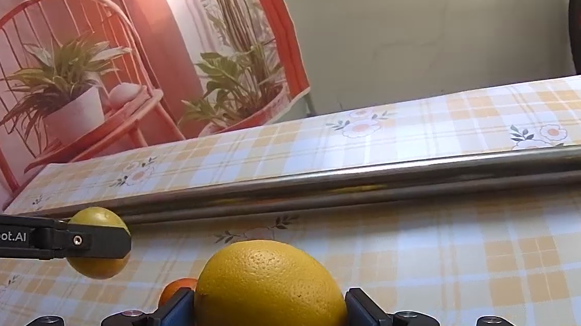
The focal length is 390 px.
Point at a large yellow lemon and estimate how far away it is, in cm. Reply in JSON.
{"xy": [271, 304], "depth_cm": 11.8}
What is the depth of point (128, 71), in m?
0.792
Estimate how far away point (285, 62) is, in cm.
110.8
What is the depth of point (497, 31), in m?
1.048
